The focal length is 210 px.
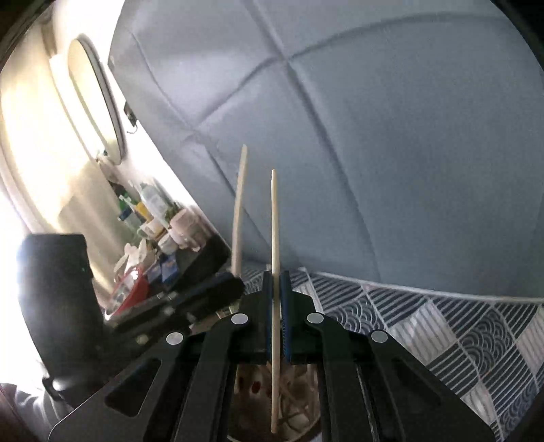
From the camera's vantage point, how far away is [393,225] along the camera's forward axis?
0.627 feet

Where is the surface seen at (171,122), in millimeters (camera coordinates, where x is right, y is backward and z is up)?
(-166, -290, 173)

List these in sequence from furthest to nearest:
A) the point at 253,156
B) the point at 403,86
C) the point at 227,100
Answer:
the point at 253,156 > the point at 227,100 > the point at 403,86

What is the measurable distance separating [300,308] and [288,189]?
0.594 feet

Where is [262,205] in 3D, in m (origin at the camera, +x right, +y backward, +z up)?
(-0.012, -0.310, 0.031)

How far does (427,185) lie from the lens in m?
0.137

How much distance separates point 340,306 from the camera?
293 mm

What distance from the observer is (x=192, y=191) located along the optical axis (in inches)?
17.29

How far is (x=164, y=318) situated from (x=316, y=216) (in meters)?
0.206

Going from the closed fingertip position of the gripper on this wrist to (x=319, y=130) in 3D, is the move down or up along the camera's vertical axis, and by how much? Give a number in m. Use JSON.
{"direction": "up", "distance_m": 0.120}

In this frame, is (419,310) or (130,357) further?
(419,310)

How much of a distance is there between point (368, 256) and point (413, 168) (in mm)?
145

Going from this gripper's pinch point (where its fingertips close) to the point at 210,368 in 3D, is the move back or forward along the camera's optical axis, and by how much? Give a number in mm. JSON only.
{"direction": "back", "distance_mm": 77}

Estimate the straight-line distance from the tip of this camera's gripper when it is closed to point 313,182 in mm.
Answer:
130

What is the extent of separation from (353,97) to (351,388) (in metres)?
0.171

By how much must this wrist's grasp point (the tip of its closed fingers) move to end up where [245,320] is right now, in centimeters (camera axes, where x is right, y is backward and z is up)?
(-1.1, 5.2, -0.2)

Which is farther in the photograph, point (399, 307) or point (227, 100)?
point (399, 307)

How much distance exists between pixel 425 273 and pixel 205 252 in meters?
0.475

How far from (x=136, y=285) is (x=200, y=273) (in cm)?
17.1

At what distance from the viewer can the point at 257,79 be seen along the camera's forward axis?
0.159m

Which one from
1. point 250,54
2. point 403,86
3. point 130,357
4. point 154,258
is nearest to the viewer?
point 130,357

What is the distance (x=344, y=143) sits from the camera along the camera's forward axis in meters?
0.162

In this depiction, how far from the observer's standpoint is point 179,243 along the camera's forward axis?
56.7cm

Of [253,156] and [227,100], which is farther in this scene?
[253,156]

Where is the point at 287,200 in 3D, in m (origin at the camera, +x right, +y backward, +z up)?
(0.021, -0.268, 0.032)

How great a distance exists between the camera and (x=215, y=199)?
15.48 inches

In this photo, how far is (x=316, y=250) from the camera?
0.313 meters
